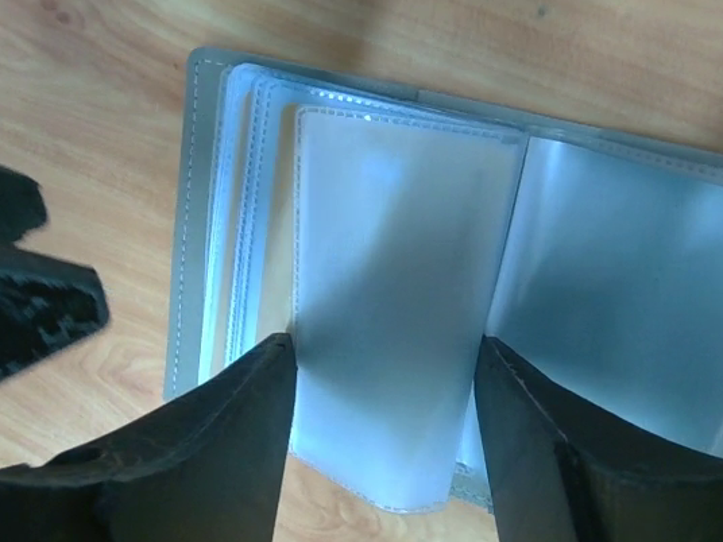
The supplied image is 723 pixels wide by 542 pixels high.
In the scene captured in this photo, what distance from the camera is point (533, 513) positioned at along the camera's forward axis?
87 millimetres

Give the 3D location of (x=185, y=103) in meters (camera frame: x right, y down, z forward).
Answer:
(-0.047, -0.045, 0.158)

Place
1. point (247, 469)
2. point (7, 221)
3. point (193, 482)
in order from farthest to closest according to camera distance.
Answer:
point (7, 221)
point (247, 469)
point (193, 482)

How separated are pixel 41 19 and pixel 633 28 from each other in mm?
154

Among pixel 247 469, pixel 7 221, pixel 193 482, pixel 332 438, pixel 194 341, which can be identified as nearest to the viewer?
pixel 193 482

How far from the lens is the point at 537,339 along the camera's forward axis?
0.459ft

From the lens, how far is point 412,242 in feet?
0.427

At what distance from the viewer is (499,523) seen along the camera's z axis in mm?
115

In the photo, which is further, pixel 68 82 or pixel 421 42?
pixel 68 82

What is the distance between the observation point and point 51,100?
6.65 inches

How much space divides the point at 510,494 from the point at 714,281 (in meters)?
0.068

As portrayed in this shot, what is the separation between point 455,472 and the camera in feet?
0.518

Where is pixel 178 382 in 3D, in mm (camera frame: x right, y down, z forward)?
(-55, 34, 178)

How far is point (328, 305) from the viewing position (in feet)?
0.460

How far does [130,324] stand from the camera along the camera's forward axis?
0.179 metres

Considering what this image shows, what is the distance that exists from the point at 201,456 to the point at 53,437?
0.498 ft

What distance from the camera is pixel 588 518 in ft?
0.203

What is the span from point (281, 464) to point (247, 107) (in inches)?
3.44

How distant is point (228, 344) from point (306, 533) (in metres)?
0.065

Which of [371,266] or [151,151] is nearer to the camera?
[371,266]

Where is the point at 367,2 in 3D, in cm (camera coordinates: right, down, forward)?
(0.2, -6.5, 14.0)

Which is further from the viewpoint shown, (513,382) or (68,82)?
(68,82)

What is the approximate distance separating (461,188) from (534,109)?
1.12 inches
